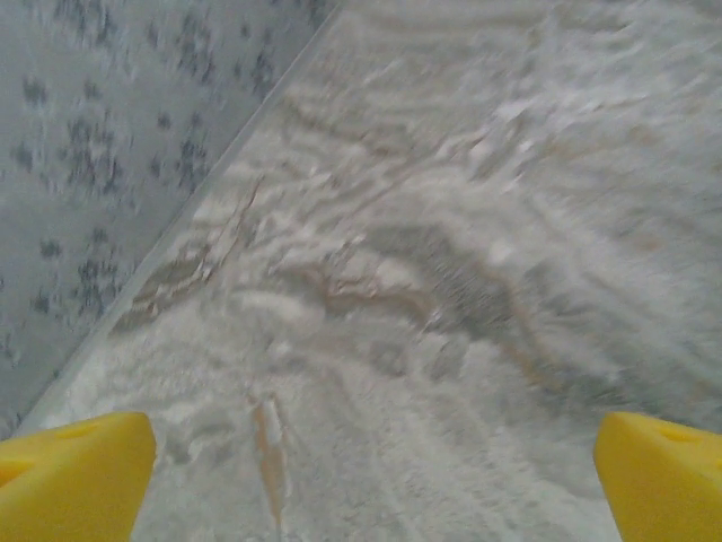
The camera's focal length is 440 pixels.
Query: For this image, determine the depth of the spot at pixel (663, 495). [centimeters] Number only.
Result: 7.2
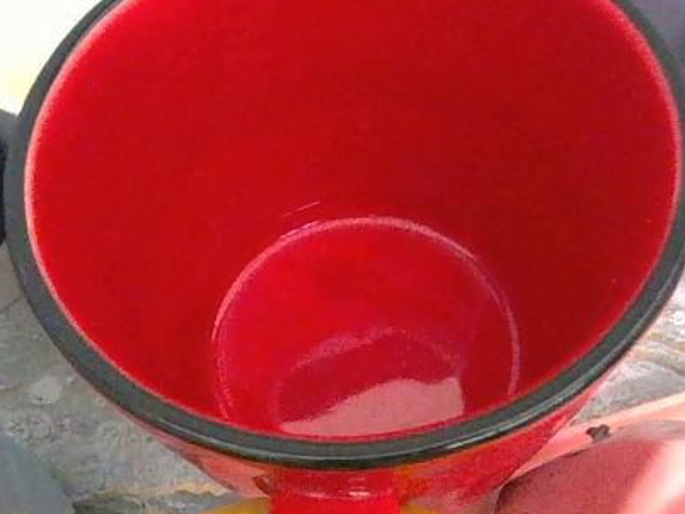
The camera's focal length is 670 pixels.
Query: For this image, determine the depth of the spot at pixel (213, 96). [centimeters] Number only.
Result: 12.2
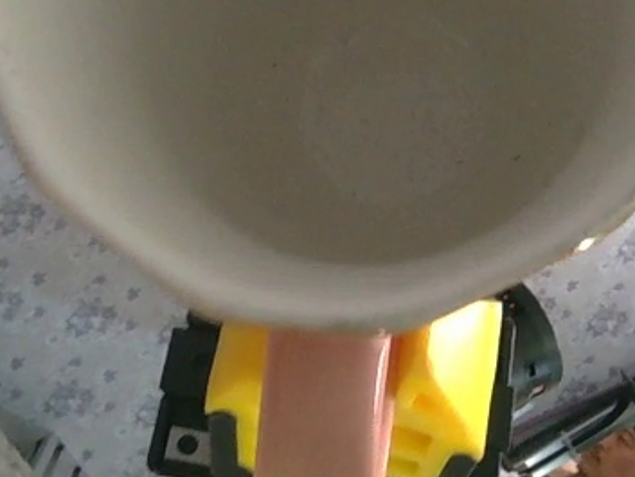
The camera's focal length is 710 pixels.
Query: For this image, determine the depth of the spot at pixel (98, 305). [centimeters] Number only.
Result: 67.7
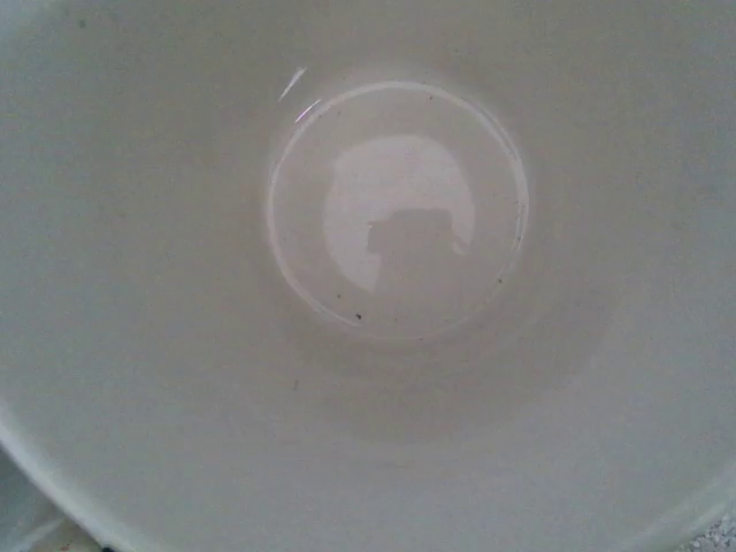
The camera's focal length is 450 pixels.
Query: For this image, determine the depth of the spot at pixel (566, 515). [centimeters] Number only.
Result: 5.7
